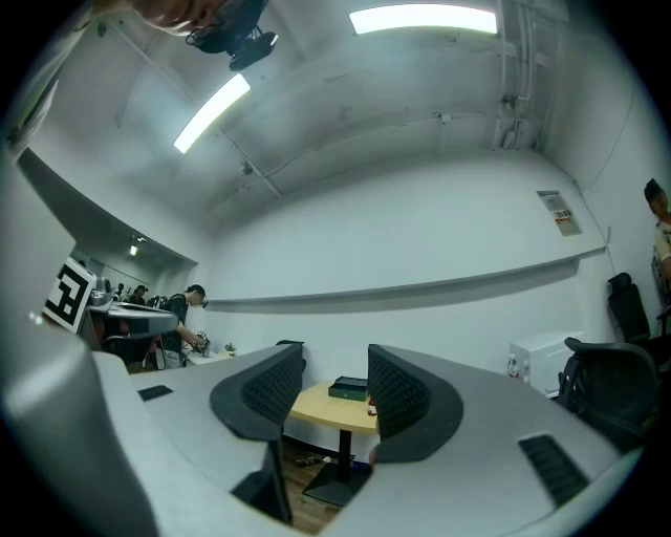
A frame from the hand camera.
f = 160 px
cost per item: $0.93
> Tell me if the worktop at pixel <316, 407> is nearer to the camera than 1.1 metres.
yes
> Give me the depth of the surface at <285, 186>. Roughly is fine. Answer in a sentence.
I'd estimate 2.3 metres.
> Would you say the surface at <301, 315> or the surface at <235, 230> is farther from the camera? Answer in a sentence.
The more distant is the surface at <235, 230>.
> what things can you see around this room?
gripper fingers, table, green tray, office chairs, people, ceiling lights, wall poster
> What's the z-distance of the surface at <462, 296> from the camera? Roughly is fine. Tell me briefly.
1.0 metres.
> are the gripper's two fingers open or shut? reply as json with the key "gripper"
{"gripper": "open"}
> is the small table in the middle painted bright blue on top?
no, its top is a pale yellow wood colour.
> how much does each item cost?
$0.93
